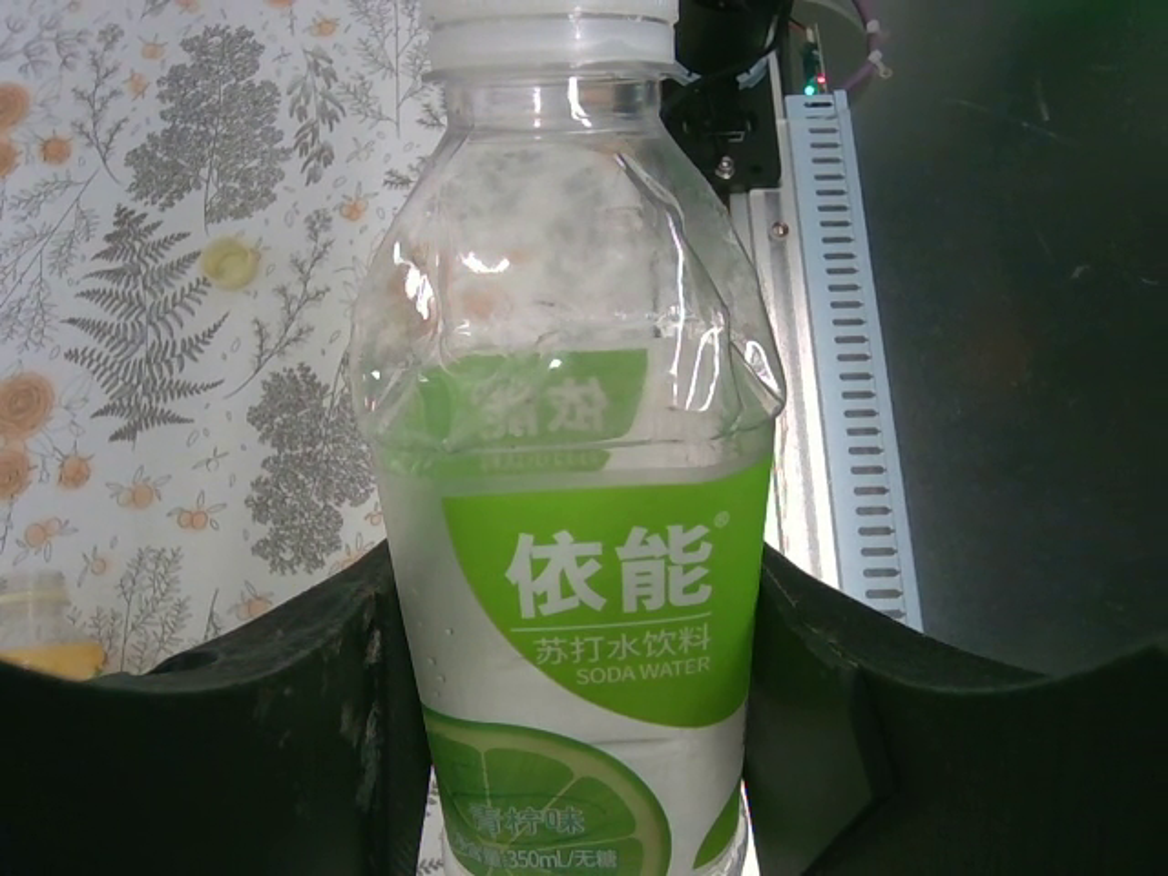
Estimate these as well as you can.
1. I'm curious how wide the green label near (623, 588) is. Report lengths in centimetres.
3.6 centimetres
